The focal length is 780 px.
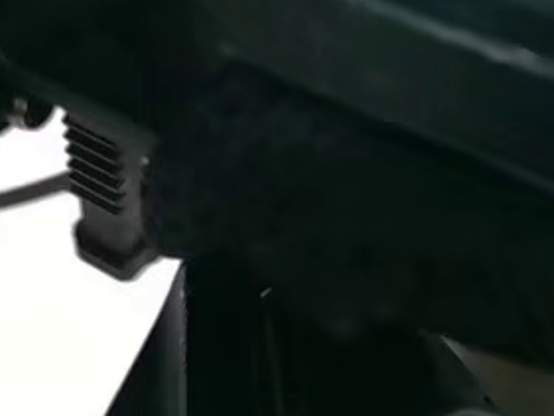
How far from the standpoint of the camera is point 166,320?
7.0 centimetres

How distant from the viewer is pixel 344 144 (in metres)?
0.056

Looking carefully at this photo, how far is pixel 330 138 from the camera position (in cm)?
5.6

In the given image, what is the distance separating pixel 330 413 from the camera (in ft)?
0.210

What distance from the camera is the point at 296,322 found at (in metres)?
0.070

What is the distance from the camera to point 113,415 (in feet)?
0.207

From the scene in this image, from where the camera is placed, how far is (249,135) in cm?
5.7
